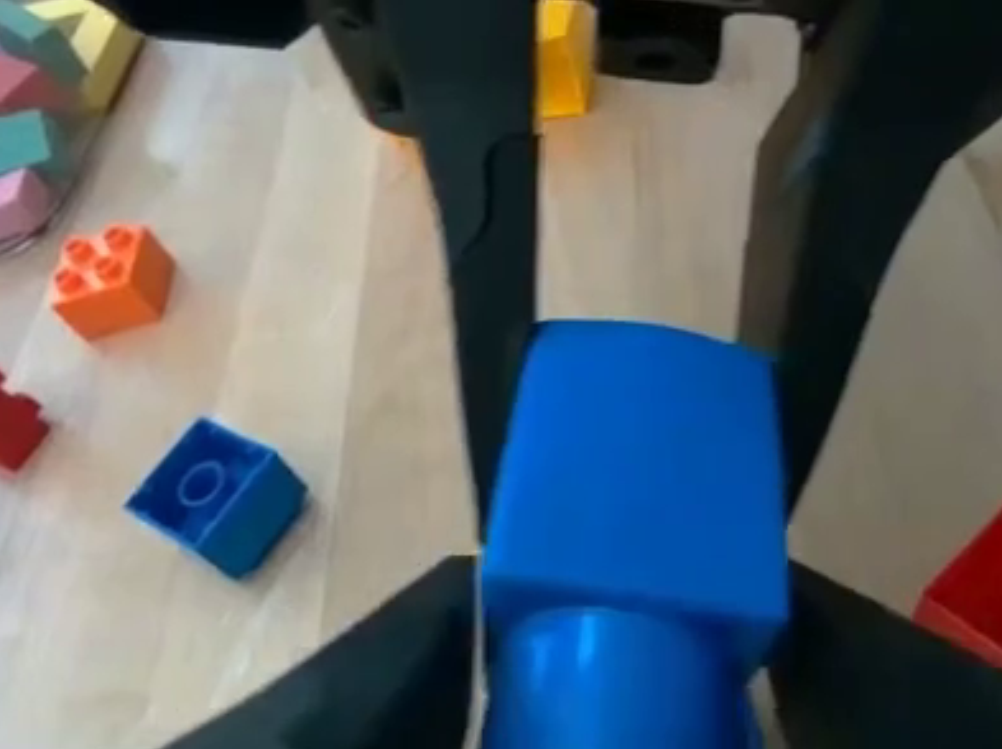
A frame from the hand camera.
Is the orange block near x=116, y=271 narrower than 1.7 cm or not?
Nope.
In image coordinates, must the blue block near x=223, y=492 move up or down to reach the orange block near x=116, y=271?
Up.
In terms of width, is the blue block near x=223, y=492 larger than 8 cm?
Nope.
answer left or right: which way must the orange block near x=116, y=271 move to be horizontally centred in the image?
Right.
With the wrist camera held in place, toward which side should the blue block near x=223, y=492 be moved to centre it horizontally in the image?
Right.
